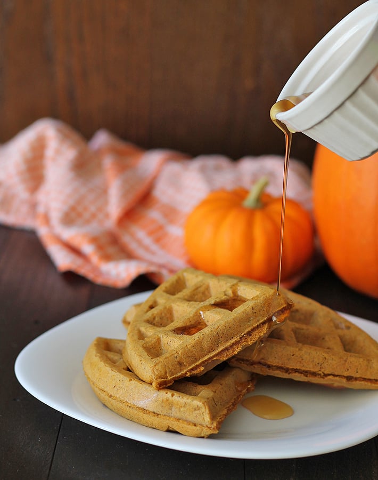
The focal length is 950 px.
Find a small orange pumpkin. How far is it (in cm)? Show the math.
Pixel: (248, 234)
Edges: (185, 229), (312, 240)
Apparent size = sqrt((312 - 185)**2 + (240 - 229)**2) = 127 px
Real size ~ 9.4 cm
Depth = focal length * real size / apparent size = 950 * 9.4 / 127 = 70.3 cm
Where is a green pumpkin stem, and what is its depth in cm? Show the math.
Pixel: (256, 194)
Edges: (248, 208), (265, 176)
Apparent size = sqrt((265 - 248)**2 + (208 - 176)**2) = 36 px
Real size ~ 2.6 cm
Depth = focal length * real size / apparent size = 950 * 2.6 / 36 = 68.6 cm
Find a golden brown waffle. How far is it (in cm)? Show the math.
Pixel: (164, 405)
Edges: (86, 376), (235, 408)
Apparent size = sqrt((235 - 86)**2 + (408 - 376)**2) = 152 px
Real size ~ 7.8 cm
Depth = focal length * real size / apparent size = 950 * 7.8 / 152 = 48.8 cm
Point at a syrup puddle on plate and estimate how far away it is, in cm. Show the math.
Pixel: (268, 407)
Edges: (241, 401), (293, 413)
Apparent size = sqrt((293 - 241)**2 + (413 - 401)**2) = 53 px
Real size ~ 2.9 cm
Depth = focal length * real size / apparent size = 950 * 2.9 / 53 = 52.0 cm
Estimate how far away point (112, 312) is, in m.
0.599
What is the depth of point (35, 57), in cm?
87.9
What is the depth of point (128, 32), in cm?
85.5
